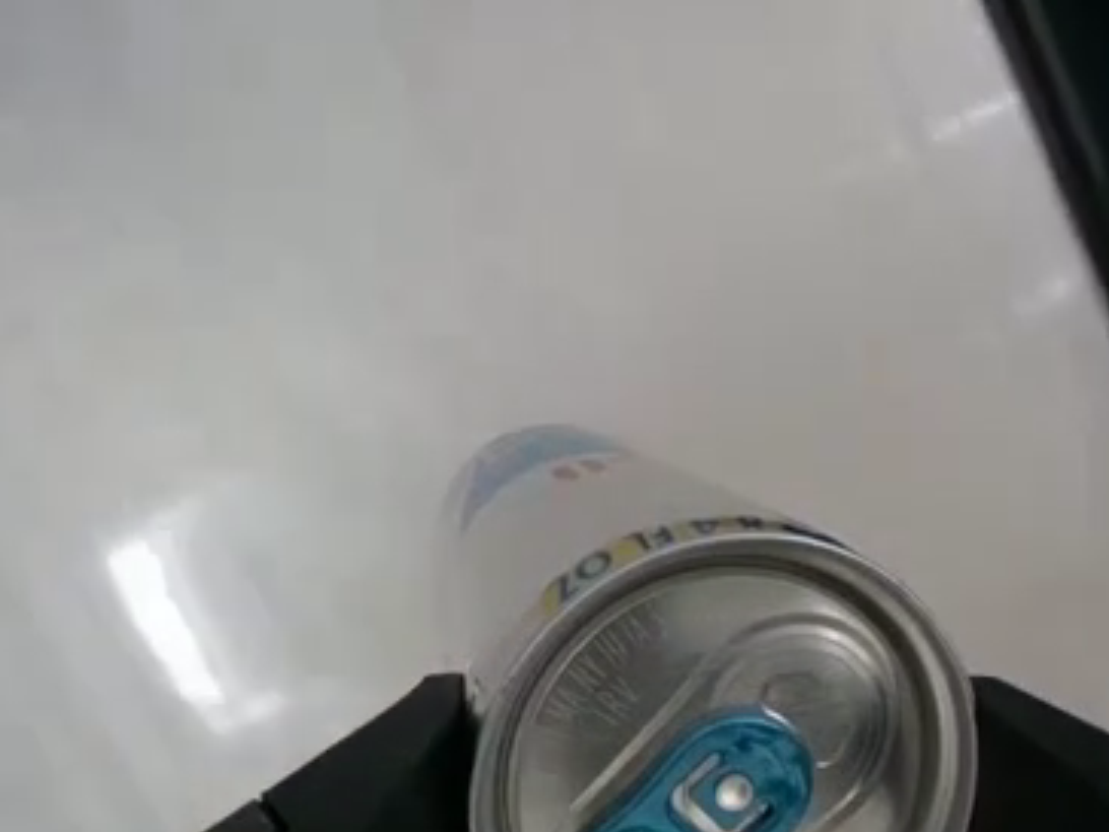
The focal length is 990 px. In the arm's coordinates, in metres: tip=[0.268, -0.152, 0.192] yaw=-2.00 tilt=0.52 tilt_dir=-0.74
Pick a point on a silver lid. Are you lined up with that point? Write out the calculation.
Silver lid: at (757, 623)
Where the gripper would land: (719, 723)
Error right in the picture: about 0.002 m
Error up in the picture: about 0.011 m
Picture right, in the arm's axes = (cos(yaw), sin(yaw)) = (cos(-2.00), sin(-2.00)) = (-0.416, -0.909)
Picture up, in the arm's axes = (-sin(yaw), cos(yaw)) = (0.909, -0.416)
Move = error right * picture right + error up * picture up = 0.002 * (-0.416, -0.909) + 0.011 * (0.909, -0.416) = (0.009, -0.006) m
Target = tip + move = (0.268, -0.152) + (0.009, -0.006) = (0.277, -0.158) m
Distance to move = sqrt(0.009^2 + (-0.006)^2) = 0.011 m
Lined up (within 0.02 m)? 0.011 < 0.02, so yes
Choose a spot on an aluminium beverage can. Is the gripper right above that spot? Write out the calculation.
Aluminium beverage can: at (723, 781)
Where the gripper would land: (719, 723)
Error right in the picture: about -0.001 m
Error up in the picture: about -0.005 m
Picture right, in the arm's axes = (cos(yaw), sin(yaw)) = (cos(-2.00), sin(-2.00)) = (-0.416, -0.909)
Picture up, in the arm's axes = (-sin(yaw), cos(yaw)) = (0.909, -0.416)
Move = error right * picture right + error up * picture up = -0.001 * (-0.416, -0.909) + (-0.005) * (0.909, -0.416) = (-0.004, 0.003) m
Target = tip + move = (0.268, -0.152) + (-0.004, 0.003) = (0.264, -0.149) m
Distance to move = sqrt((-0.004)^2 + 0.003^2) = 0.005 m
Lined up (within 0.02 m)? 0.005 < 0.02, so yes
